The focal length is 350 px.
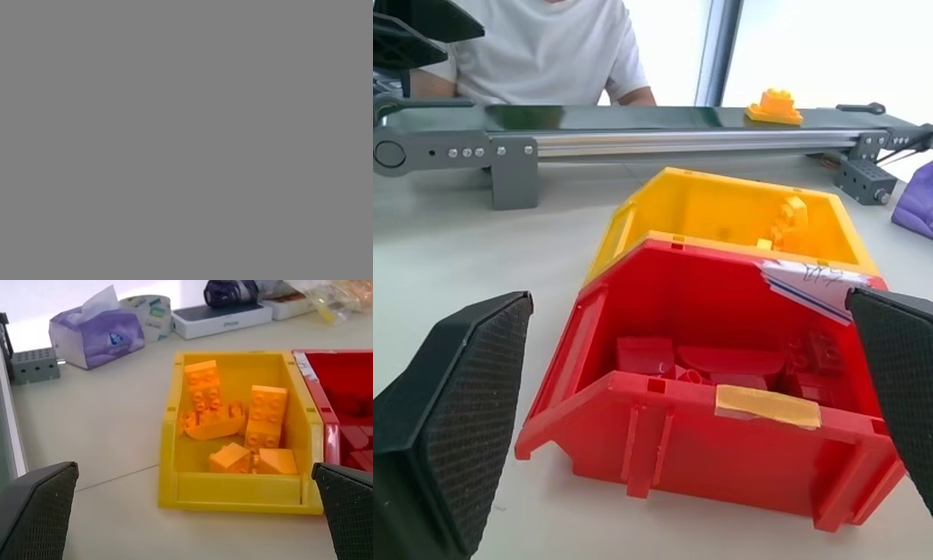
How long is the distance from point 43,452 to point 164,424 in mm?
163

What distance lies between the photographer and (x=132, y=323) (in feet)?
1.860

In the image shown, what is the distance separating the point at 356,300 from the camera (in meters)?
0.670

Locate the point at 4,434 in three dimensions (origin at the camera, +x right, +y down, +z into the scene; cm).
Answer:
(-14.2, 1.1, 26.4)

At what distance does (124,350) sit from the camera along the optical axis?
55.8cm

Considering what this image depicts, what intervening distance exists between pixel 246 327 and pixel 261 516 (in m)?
0.447

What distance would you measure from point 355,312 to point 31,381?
596 mm

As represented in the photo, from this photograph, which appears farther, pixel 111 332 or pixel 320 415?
pixel 111 332

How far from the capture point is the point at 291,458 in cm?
29.0

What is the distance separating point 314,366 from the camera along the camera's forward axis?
36.8cm

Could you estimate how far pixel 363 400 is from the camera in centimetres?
36.6

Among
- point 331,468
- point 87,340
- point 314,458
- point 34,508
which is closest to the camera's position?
point 34,508

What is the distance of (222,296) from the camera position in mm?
653

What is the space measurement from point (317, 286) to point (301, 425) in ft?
1.526

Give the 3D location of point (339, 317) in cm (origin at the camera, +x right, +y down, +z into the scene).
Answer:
(26.3, -17.5, 63.4)

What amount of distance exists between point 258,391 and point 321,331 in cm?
36.1

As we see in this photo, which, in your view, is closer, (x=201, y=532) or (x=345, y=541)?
(x=345, y=541)

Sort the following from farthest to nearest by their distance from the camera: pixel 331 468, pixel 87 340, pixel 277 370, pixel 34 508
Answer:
pixel 87 340 → pixel 277 370 → pixel 331 468 → pixel 34 508

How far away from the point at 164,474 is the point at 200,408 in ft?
0.391

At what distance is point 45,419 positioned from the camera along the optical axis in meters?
0.416

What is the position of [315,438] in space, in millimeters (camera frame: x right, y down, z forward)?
(93, 13, 260)

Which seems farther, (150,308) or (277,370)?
(150,308)

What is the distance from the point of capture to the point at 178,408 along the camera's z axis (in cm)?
28.3
